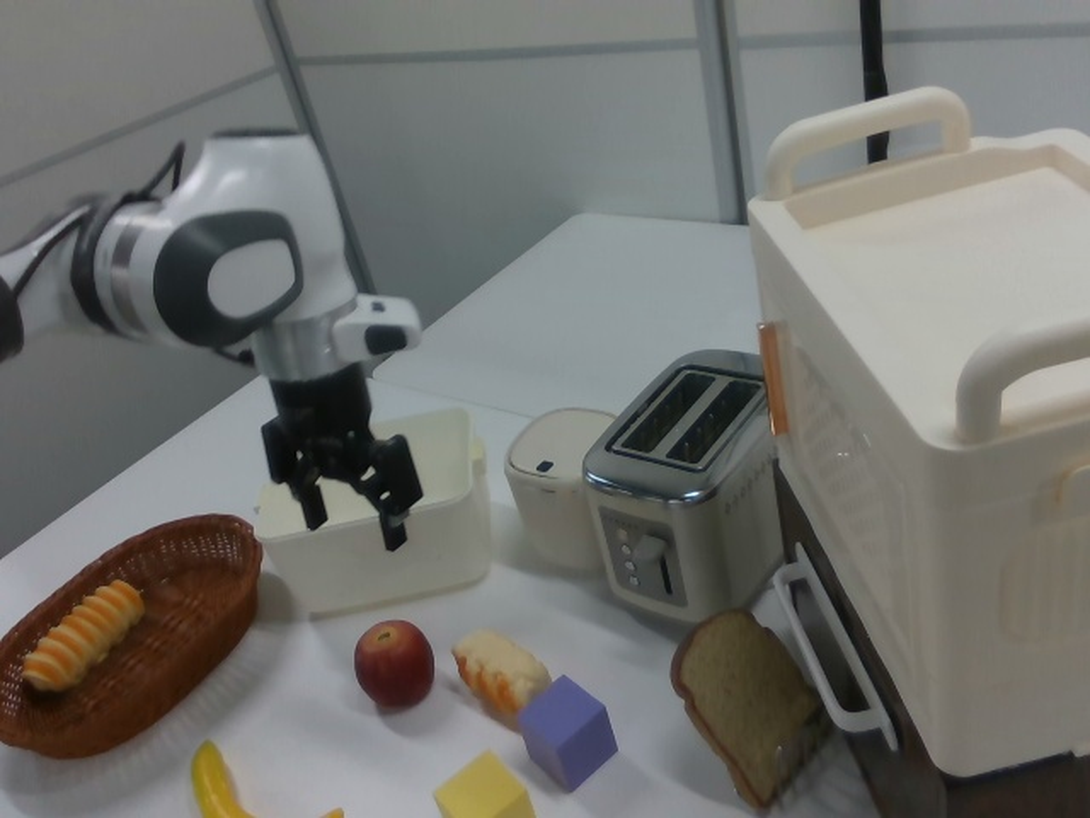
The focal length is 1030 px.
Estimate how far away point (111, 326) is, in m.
0.731
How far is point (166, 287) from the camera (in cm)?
67.0
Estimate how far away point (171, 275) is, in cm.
66.8
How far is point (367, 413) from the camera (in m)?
0.840
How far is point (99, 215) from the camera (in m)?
0.726
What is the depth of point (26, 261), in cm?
70.5
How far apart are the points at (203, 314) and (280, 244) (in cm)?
7.4
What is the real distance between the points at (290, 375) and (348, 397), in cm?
5.1
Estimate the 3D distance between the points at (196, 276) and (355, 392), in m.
0.184
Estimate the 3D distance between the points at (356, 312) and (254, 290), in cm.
11.0
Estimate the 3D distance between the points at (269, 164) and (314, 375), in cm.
16.7
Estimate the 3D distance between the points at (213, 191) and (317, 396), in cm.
17.8
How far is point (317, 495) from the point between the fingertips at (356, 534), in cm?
5.2
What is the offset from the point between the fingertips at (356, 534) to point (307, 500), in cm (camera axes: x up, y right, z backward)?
2.9, -4.4, -0.5
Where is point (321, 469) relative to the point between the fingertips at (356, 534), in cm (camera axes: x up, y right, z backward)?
5.9, -2.4, 3.3
